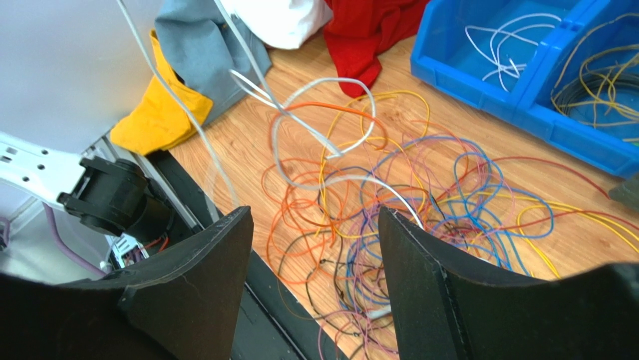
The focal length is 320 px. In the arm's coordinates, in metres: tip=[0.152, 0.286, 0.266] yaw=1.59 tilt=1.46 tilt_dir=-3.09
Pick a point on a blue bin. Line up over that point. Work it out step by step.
Blue bin: pixel (609, 153)
Spot straight below the gripper: (386, 312)
Offset right in the picture ≈ 0.238 m
Offset up in the picture ≈ 0.122 m
Picture right, in the arm's axes = (cos(yaw), sin(yaw)) = (cos(1.59), sin(1.59)) = (-0.019, 1.000)
Picture up, in the arm's axes = (-sin(yaw), cos(yaw)) = (-1.000, -0.019)
Move = offset right · picture right + offset up · picture up = 0.238 · (-0.019, 1.000) + 0.122 · (-1.000, -0.019) = (-0.127, 0.236) m
Target = tip + move = (0.152, 0.286) + (-0.127, 0.236) = (0.025, 0.522) m
Distance to move = √((-0.127)² + 0.236²) = 0.268 m
Lined up before the move (within 0.02 m)? 0.268 ≥ 0.02, so no
